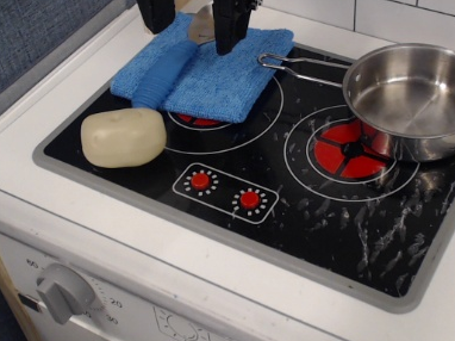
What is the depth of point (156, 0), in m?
0.495
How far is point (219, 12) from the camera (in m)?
0.463
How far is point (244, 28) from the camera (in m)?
0.494
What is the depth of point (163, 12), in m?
0.509
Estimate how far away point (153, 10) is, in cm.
49.5
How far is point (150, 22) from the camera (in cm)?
50.0
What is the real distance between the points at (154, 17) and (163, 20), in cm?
1.3
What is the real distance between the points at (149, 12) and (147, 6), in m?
0.005
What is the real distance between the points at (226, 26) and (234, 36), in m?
0.010
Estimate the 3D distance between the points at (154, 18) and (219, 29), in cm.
5.7
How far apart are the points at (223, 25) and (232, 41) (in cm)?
1.4
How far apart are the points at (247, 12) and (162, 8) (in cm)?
6.4
